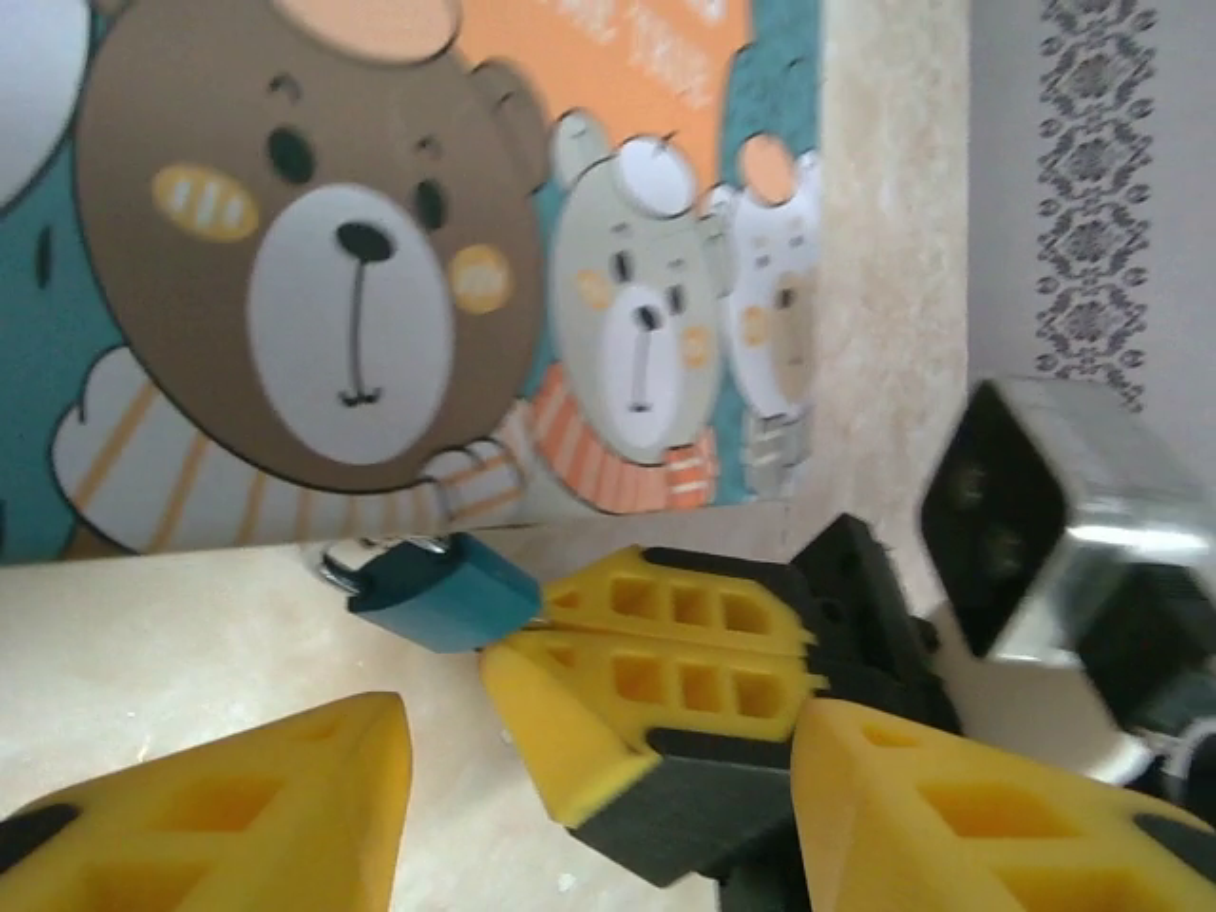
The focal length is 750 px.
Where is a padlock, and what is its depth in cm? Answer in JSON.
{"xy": [445, 593], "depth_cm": 12.1}
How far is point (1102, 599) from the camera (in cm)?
11.7
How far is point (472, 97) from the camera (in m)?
0.08
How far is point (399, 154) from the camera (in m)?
0.07
